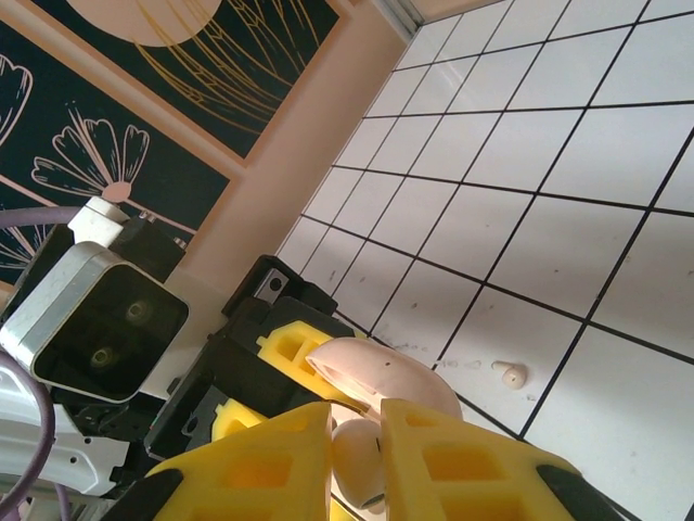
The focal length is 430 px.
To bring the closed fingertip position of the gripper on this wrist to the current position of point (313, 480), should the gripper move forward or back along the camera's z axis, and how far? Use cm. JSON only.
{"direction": "back", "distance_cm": 3.2}

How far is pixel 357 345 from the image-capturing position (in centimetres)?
11.6

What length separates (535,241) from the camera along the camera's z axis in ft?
1.252

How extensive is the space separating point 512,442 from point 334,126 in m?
0.788

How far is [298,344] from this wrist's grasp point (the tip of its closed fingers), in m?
0.060

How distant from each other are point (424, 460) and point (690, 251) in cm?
32.1

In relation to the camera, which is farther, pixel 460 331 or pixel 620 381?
pixel 460 331

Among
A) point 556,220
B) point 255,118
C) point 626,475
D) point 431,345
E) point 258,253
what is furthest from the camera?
point 258,253

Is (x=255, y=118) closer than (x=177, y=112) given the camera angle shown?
No

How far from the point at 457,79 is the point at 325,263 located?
31.5 centimetres

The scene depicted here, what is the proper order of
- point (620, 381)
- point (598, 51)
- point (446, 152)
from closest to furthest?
point (620, 381) → point (598, 51) → point (446, 152)

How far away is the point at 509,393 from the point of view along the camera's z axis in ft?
1.092

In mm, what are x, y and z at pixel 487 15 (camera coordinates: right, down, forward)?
(206, -364, 620)

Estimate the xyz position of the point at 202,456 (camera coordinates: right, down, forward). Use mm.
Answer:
(-23, 30, 67)

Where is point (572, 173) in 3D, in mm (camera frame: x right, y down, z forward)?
(206, -84, 389)

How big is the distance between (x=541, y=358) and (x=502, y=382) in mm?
36

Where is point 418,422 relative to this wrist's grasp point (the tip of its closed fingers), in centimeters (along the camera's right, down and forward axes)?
(1.1, -0.5, -1.4)

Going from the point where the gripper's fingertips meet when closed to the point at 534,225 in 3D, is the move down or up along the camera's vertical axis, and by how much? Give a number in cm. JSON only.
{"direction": "up", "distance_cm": 7.1}

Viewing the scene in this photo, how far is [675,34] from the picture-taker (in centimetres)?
38.2

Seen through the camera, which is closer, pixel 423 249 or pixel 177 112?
pixel 423 249

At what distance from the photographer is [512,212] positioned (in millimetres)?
417

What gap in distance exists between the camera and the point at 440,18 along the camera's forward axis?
72.5 cm

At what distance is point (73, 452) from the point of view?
38.6 cm

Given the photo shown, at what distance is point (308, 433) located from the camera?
0.244 feet

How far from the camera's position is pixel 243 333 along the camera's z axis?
165 mm

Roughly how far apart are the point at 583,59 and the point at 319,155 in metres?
0.465
